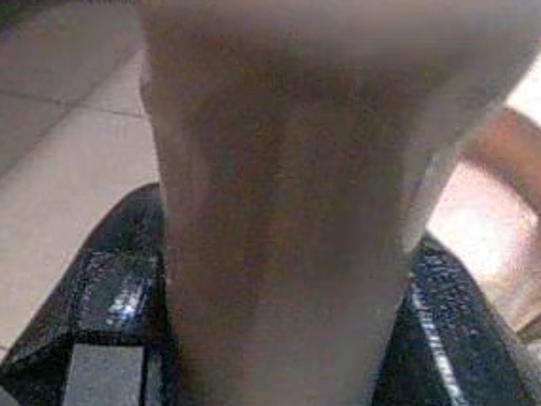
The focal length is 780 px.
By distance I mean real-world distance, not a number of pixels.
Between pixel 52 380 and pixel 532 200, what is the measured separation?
0.537 meters

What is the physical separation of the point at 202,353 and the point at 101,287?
11 mm

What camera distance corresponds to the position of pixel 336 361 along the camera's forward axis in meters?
0.065

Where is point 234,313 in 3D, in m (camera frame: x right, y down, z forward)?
(-0.003, 0.009, 0.061)

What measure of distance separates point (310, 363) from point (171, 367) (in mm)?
13

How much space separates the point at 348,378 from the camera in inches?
2.66

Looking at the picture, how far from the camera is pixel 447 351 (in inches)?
2.72

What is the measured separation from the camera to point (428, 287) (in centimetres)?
7.4

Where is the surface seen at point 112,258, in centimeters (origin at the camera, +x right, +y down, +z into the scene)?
(-1.5, 0.5, 7.3)

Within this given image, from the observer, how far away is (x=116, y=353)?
0.208 feet

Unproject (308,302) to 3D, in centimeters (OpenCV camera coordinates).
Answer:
(0.3, 0.7, 5.9)

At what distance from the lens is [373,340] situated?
6.6 cm

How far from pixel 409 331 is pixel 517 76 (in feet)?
0.079

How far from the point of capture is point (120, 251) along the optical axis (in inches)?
2.93

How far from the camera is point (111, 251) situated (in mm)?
74

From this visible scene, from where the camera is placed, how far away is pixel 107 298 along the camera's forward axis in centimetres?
6.8
